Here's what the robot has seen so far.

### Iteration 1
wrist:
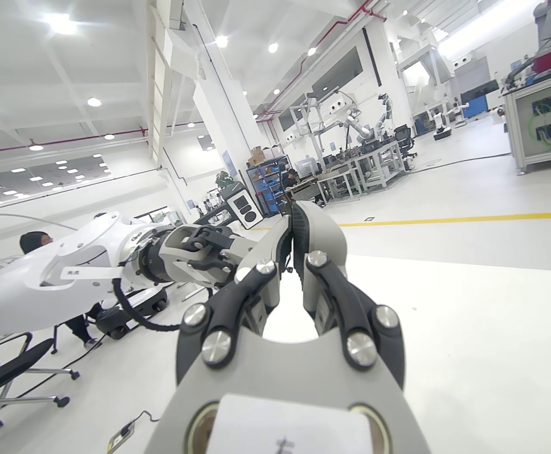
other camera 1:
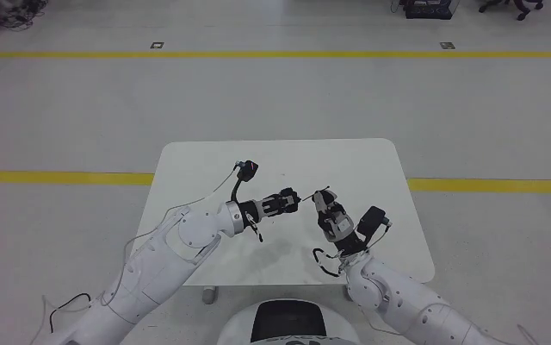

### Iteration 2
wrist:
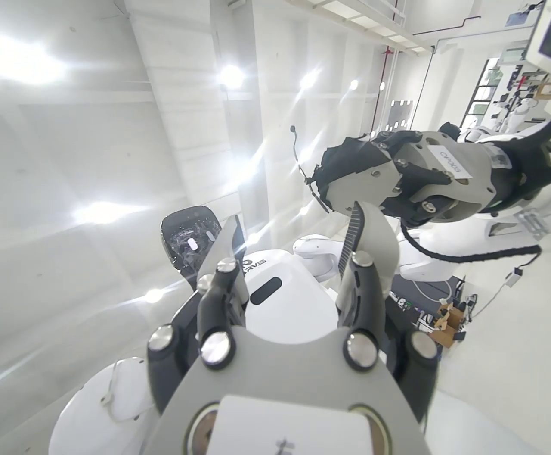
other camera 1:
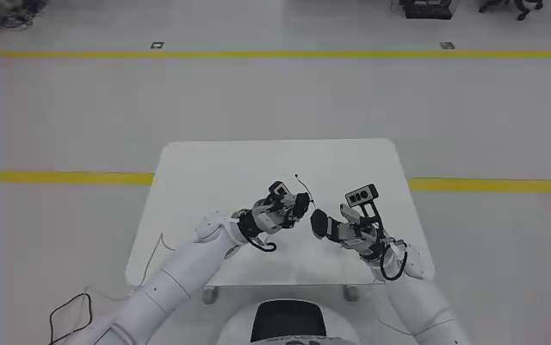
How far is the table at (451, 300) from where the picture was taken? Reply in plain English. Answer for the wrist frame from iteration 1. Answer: Looking through the camera, the table at (451, 300) is about 0.39m away.
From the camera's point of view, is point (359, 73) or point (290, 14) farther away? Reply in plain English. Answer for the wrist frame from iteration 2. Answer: Of point (290, 14) and point (359, 73), the one farther from the camera is point (359, 73).
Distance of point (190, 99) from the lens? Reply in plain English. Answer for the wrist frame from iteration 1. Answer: Measured from the camera, point (190, 99) is 5.90m away.
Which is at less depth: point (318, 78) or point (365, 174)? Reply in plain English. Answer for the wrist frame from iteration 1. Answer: The nearer to the camera, of point (318, 78) and point (365, 174), is point (365, 174).
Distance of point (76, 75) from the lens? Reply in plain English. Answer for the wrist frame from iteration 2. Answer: Point (76, 75) sits 3.36m from the camera.
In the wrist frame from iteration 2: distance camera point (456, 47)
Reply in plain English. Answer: The distance between the lens and point (456, 47) is 5.06m.
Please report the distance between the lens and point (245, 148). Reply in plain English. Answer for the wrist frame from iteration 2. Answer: Judging by eye, point (245, 148) is 5.30m from the camera.
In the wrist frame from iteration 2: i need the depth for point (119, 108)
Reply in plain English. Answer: Judging by eye, point (119, 108) is 3.74m from the camera.
